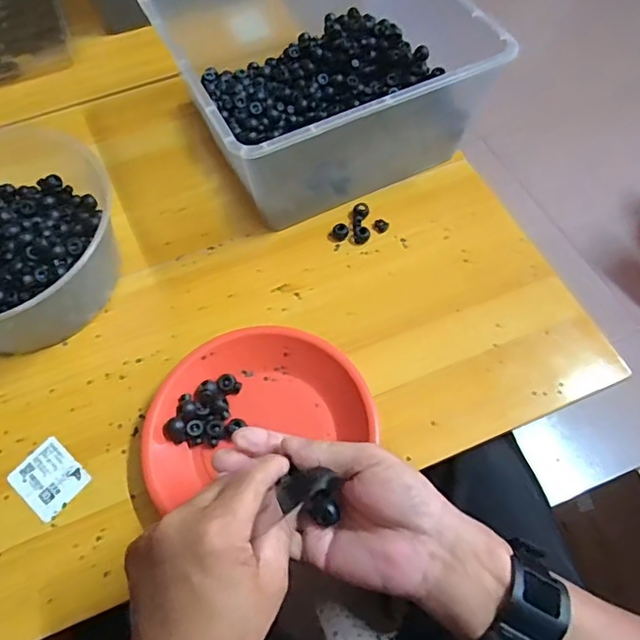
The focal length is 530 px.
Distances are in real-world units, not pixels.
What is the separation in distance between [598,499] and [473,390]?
0.364 meters

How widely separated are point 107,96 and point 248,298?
0.359 m

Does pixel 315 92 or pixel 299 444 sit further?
pixel 315 92

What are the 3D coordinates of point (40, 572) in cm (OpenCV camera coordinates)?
(-22.6, 20.4, 42.6)

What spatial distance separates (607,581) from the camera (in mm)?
749

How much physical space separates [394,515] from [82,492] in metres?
0.286

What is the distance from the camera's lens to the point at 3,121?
0.670m

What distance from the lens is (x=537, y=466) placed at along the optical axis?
0.959m

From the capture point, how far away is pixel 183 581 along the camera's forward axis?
275 millimetres

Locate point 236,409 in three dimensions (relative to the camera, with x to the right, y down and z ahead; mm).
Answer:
(-77, 82, 487)

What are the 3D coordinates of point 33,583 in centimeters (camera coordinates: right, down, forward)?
(-22.9, 21.0, 42.2)

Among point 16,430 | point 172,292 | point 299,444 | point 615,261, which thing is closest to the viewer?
point 299,444

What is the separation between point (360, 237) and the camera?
571 mm

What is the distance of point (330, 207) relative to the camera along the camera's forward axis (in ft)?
1.911

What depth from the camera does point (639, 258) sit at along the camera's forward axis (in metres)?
1.135

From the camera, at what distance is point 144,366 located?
1.664ft

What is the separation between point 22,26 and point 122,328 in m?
0.489

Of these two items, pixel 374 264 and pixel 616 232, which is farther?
pixel 616 232

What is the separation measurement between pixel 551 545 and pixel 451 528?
210 millimetres

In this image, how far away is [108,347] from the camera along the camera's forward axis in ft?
1.701

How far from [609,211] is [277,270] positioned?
963mm

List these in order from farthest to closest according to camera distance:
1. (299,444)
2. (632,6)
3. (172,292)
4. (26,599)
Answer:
(632,6) > (172,292) > (26,599) > (299,444)

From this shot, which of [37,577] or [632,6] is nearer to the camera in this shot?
[37,577]
